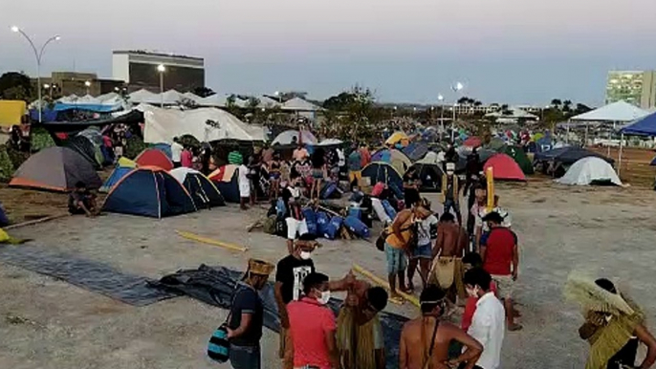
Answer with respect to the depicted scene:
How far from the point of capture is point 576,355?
677 cm

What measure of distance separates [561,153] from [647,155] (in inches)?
738

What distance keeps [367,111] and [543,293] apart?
2386cm

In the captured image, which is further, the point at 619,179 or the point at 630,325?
the point at 619,179

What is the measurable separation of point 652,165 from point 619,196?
1216 centimetres

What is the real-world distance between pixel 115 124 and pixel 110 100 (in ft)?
70.0

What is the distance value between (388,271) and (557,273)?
3.27 m

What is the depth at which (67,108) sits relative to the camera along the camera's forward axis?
4184 centimetres

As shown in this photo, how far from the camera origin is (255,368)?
190 inches

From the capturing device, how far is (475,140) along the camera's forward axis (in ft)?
108

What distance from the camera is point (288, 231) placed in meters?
10.9

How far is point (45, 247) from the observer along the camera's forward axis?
1088 cm

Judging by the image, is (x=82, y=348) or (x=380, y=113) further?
(x=380, y=113)

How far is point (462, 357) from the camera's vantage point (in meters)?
4.16

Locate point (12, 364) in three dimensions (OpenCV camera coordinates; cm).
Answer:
(-287, 164, 616)

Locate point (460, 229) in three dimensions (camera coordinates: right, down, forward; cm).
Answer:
(146, 50, 745)

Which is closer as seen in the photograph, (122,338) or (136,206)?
(122,338)

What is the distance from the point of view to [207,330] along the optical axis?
7.17 meters

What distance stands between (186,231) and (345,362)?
815cm

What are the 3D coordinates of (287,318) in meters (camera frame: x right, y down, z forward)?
(-0.28, 0.93, 4.70)

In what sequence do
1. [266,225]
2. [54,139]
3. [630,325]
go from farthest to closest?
[54,139]
[266,225]
[630,325]

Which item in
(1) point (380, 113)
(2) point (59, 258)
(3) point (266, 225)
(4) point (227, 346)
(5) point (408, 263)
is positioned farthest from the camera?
(1) point (380, 113)

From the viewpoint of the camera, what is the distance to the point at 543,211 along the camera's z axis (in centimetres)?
1664
